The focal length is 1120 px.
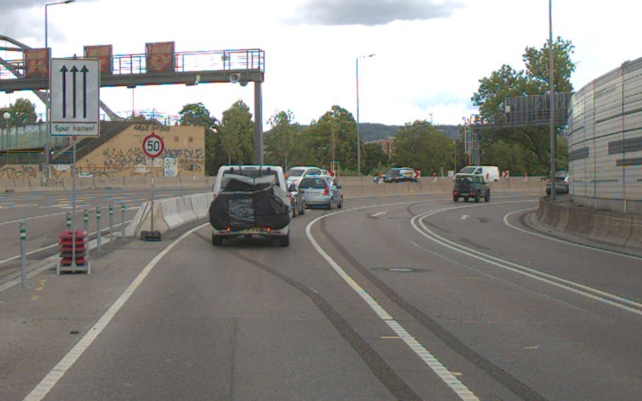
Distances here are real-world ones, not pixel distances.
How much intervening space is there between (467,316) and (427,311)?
637mm

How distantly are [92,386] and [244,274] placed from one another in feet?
35.9

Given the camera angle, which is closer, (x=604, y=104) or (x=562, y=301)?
(x=562, y=301)

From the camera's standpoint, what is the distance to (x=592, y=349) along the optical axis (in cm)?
1113

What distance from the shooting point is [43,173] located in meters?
68.2

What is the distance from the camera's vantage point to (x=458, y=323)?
1309 centimetres

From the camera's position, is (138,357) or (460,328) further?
(460,328)

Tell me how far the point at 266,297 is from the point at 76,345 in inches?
204

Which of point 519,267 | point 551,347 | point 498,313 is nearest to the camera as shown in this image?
point 551,347

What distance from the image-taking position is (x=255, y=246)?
27.9m

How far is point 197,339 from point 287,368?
6.15 feet

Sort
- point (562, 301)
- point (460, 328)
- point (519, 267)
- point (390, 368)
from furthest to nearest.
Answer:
point (519, 267)
point (562, 301)
point (460, 328)
point (390, 368)

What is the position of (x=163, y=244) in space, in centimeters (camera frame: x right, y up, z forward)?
(-393, -104, 2780)

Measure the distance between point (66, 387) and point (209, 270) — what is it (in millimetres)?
11770

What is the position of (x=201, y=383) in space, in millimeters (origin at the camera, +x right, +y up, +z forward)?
(-953, -1381, 8905)

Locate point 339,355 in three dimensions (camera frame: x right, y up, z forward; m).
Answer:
(0.17, -1.37, 10.44)

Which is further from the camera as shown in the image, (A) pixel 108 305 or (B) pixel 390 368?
(A) pixel 108 305

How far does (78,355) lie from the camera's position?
10176 mm

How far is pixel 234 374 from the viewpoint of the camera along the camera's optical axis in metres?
9.36

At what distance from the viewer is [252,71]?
5685 centimetres

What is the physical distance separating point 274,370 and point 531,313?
566 centimetres

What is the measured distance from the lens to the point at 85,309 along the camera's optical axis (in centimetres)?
1404

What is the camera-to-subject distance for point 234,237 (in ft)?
84.2
